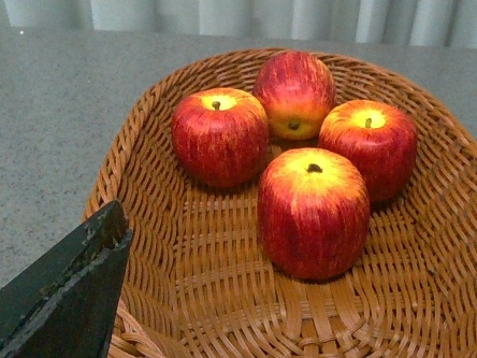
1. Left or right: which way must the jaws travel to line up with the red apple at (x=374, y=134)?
right
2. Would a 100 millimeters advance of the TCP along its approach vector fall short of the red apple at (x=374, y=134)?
yes
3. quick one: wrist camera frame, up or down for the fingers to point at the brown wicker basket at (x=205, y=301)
down
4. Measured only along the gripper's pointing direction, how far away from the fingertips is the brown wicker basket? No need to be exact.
78 millimeters
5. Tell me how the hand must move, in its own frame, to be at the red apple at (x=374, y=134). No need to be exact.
right by 67 millimeters; down by 81 millimeters; forward by 159 millimeters
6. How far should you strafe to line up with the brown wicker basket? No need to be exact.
left by 38 millimeters
